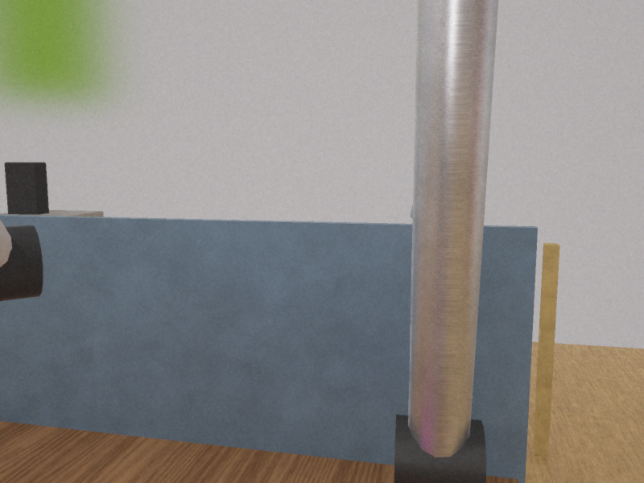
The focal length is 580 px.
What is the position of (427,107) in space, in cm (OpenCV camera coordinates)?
(8.1, -10.3, 44.4)

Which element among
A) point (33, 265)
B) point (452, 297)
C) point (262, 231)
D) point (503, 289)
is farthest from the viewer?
point (262, 231)

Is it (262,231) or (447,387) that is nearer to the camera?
(447,387)

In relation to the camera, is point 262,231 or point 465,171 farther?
point 262,231

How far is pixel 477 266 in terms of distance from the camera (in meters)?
0.49

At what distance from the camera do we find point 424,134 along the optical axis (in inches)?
17.82

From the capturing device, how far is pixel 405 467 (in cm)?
54.7

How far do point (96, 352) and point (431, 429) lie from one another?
70.6 centimetres

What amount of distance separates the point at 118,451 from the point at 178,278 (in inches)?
12.28

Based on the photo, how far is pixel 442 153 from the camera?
447mm

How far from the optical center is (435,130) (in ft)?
1.46

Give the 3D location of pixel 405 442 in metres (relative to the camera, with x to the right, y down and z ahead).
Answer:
(0.080, 0.193, 0.554)

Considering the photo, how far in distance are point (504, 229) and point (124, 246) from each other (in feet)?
2.05

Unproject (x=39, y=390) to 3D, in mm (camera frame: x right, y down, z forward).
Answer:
(-524, 276, 1067)

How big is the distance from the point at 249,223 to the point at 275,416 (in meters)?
0.33

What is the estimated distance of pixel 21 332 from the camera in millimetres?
1059

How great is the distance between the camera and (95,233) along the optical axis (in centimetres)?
99.9

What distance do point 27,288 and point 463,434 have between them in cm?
39.3

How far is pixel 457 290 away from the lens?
0.48m

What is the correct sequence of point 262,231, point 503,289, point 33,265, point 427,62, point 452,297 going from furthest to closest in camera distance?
point 262,231 → point 503,289 → point 452,297 → point 427,62 → point 33,265

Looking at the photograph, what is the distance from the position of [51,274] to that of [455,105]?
0.85m

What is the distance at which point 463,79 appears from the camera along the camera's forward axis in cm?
42.5

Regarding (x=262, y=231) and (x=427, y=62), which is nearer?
(x=427, y=62)
